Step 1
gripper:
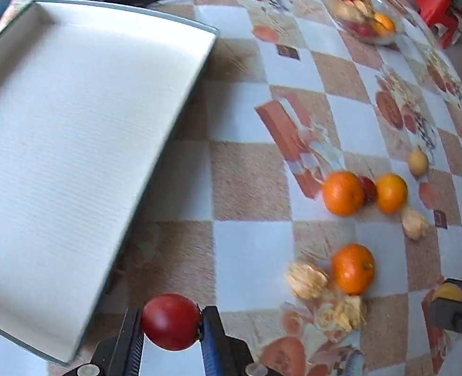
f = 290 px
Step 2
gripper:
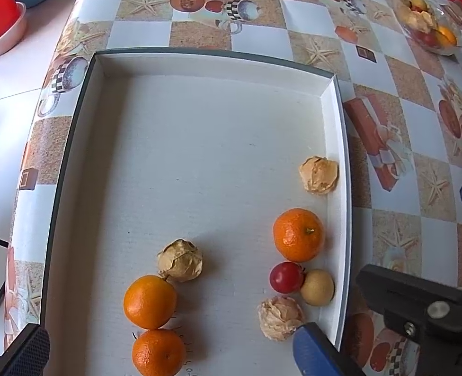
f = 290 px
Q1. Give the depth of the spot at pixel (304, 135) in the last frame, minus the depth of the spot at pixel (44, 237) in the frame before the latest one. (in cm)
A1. 6.7 centimetres.

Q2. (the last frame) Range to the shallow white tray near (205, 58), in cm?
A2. About 22.9 centimetres.

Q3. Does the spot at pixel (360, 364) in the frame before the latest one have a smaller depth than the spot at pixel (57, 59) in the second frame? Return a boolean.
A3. True

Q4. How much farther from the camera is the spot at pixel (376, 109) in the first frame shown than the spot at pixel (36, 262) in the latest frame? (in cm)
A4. 11.3 centimetres.

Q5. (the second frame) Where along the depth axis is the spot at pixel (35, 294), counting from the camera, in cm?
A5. About 17.9 centimetres.

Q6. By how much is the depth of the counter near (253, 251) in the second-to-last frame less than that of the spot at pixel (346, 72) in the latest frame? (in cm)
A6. 6.5 centimetres.

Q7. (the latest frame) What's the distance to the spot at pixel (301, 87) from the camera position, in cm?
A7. About 25.3 centimetres.

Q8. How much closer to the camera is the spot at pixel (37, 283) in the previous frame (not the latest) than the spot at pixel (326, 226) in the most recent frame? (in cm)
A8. 5.9 centimetres.

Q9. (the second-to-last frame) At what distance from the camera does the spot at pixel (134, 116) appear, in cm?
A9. About 22.7 centimetres.

